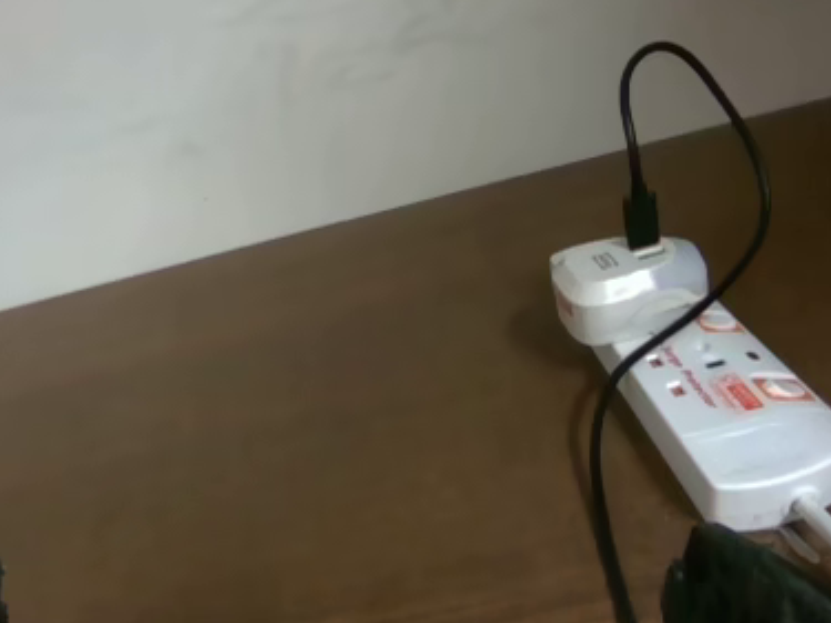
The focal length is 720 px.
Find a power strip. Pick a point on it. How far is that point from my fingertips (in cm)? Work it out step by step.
Where the fingertips would meet: pixel (337, 552), depth ≈ 9.5 cm
Power strip: pixel (756, 444), depth ≈ 27.9 cm
Forward = object depth − fingertip depth = 27.9 − 9.5 = 18.4 cm
Right of the fingertips ≈ 16.3 cm
Down from the fingertips ≈ 2.6 cm
Total distance = √(forward² + right² + down²) = √(18.4² + 16.3² + 2.6²) = 24.7 cm
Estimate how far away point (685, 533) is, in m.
0.28
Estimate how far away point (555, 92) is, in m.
0.60
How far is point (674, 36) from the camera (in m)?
0.59
